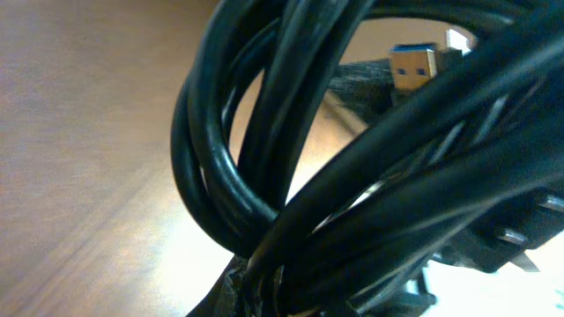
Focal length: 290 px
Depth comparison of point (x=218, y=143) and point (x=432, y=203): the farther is point (x=218, y=143).
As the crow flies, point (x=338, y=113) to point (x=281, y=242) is 83 cm.
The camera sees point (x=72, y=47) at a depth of 39 cm.
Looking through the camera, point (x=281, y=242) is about 7 cm away.
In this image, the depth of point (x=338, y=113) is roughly 87 cm.
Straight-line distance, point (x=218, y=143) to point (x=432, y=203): 6 cm.
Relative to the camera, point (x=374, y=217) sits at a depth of 7 cm.
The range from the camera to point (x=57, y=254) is 28 cm.
